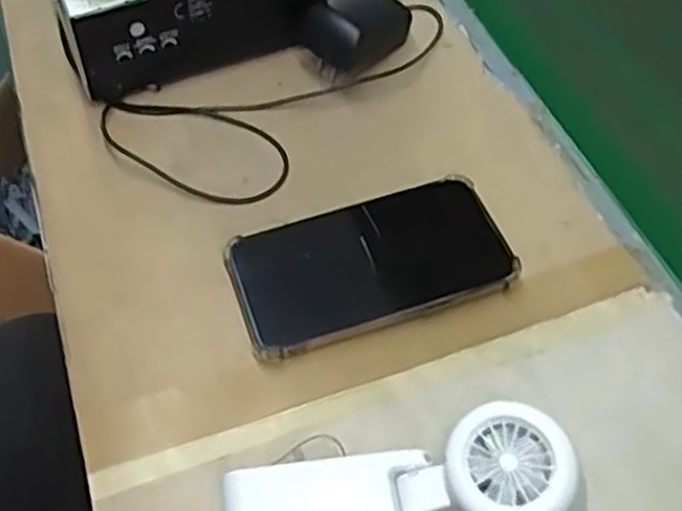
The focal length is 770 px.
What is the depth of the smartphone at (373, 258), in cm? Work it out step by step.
Edges: (238, 305), (498, 227)
Actual span parallel to the image plane ~ 15.9 cm
Apparent span = sqrt((498 - 238)**2 + (305 - 227)**2) = 271 px
Depth = focal length * actual span / apparent span = 770 * 15.9 / 271 = 45.2 cm
